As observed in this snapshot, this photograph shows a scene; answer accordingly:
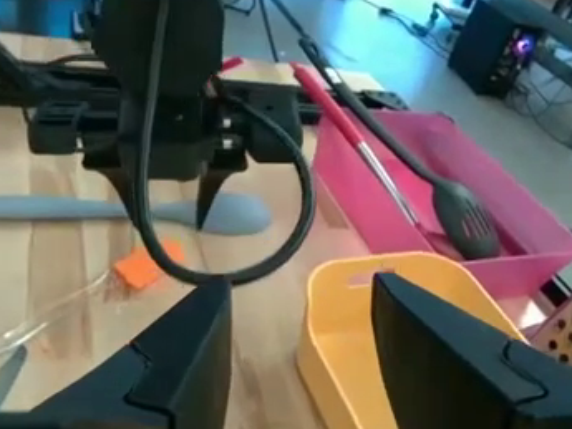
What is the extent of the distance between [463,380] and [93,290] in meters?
0.378

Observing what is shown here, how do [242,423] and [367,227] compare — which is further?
[367,227]

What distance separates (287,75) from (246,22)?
8.779ft

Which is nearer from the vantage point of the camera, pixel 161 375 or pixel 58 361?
pixel 161 375

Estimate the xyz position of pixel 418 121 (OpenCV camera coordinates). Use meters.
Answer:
(0.167, -0.118, 0.692)

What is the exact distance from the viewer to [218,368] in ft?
0.278

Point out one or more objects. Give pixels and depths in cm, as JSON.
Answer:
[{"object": "orange tray", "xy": [350, 355], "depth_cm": 42.7}]

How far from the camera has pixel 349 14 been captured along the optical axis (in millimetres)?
4059

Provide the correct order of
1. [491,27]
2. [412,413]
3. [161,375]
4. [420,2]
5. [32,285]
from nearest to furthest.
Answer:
[161,375], [412,413], [32,285], [491,27], [420,2]

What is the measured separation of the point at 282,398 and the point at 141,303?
127 millimetres

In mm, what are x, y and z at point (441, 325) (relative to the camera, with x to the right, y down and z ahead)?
(23, 16, 81)

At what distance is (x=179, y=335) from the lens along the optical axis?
77 millimetres

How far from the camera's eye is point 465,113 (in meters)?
3.150

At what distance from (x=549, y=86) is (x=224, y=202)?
371.5cm

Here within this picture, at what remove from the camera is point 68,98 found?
0.582 metres

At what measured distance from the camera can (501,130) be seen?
312.0 cm

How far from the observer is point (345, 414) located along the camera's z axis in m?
0.334

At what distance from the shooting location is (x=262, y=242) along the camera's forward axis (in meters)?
0.506
